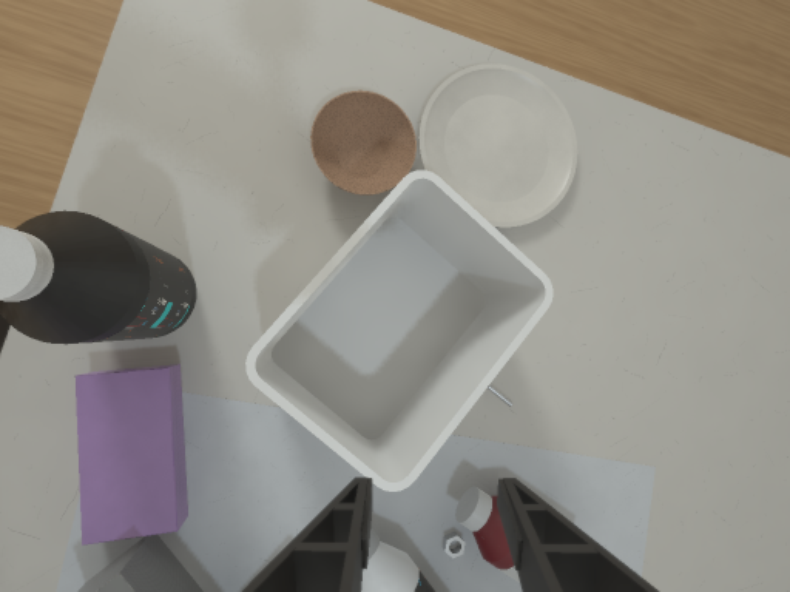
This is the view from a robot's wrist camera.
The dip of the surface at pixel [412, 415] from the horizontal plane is 90 degrees.
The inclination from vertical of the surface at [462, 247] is 0 degrees.
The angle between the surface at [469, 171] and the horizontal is 0 degrees.
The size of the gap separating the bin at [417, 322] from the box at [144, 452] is 64 millimetres.
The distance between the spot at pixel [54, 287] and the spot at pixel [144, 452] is 167 millimetres.
